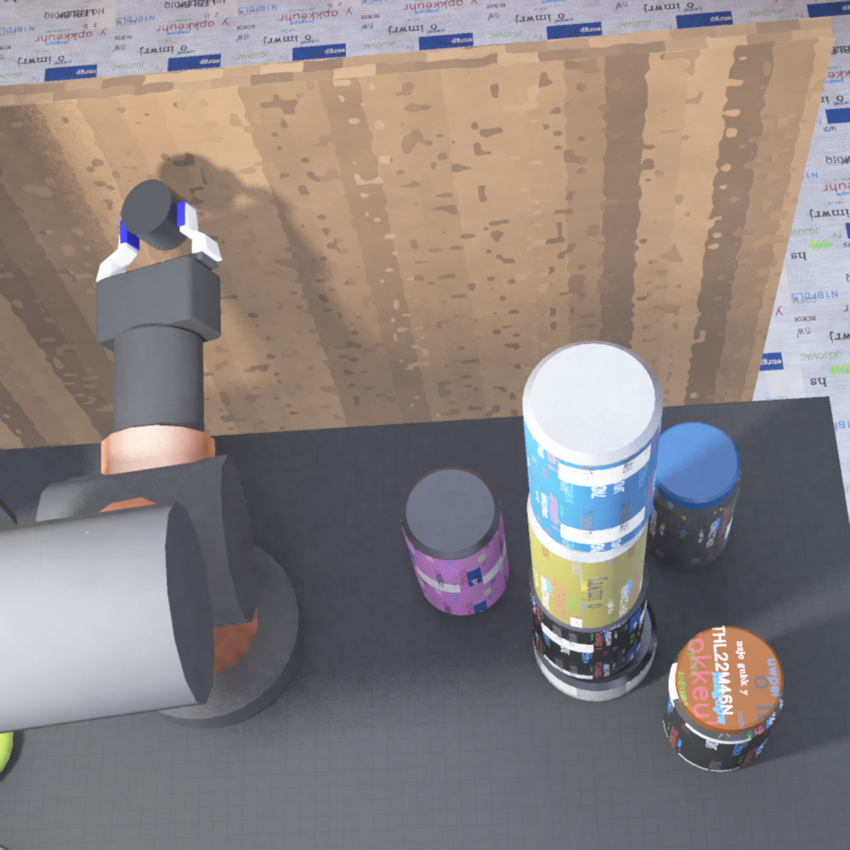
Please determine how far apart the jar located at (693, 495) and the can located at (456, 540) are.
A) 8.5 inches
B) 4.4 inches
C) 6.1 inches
C)

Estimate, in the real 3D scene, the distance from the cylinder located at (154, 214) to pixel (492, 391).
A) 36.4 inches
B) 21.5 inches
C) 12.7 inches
B)

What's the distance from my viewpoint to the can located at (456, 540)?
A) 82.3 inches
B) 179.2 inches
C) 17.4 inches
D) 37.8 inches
D)

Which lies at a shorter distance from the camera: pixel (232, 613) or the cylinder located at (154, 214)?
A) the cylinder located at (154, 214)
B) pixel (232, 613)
B)

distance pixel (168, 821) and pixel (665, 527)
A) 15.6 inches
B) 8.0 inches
A)

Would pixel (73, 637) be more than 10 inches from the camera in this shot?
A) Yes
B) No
A)

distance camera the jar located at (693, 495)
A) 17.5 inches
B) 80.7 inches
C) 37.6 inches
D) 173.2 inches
C)

